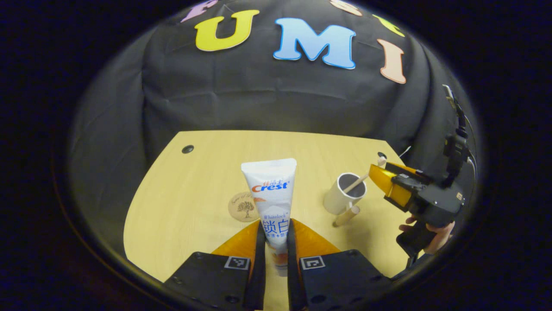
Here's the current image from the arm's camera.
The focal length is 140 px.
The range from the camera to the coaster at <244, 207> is 34.6 centimetres.
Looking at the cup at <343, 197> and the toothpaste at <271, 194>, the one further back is the cup.
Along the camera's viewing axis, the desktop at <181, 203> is 32.2 centimetres out.
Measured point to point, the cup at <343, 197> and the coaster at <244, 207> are 25.8 centimetres apart.
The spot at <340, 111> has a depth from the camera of 70.6 centimetres.
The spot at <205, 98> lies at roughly 70.2 centimetres from the camera.
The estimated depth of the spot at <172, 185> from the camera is 36.8 centimetres.
